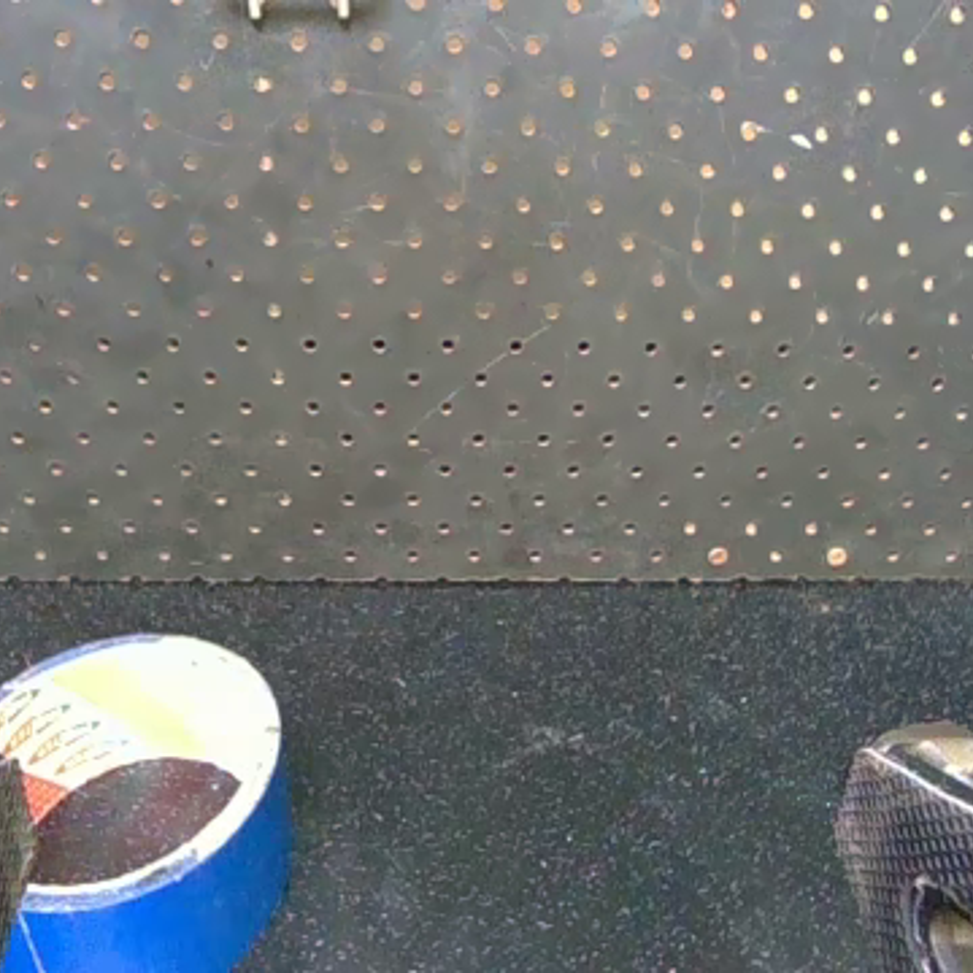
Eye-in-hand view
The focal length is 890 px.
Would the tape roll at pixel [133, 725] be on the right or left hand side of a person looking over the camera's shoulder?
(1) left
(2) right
1

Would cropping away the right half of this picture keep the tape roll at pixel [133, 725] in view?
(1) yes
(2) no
1

